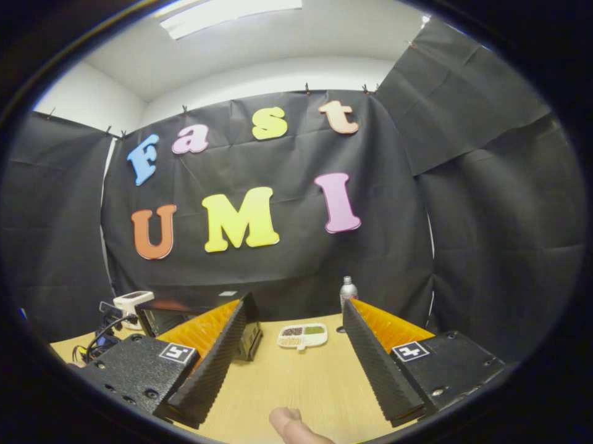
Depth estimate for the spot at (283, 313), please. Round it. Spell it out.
Seventy-nine centimetres.

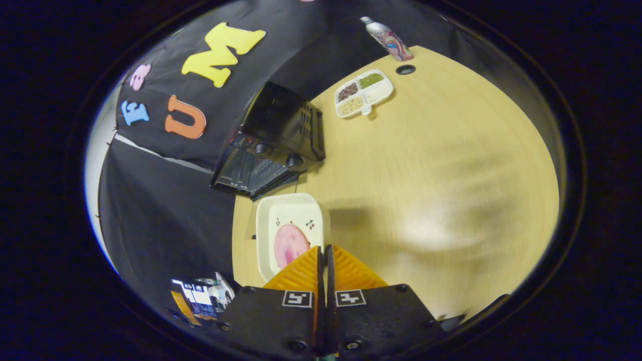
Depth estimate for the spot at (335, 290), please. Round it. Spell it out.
Seven centimetres.

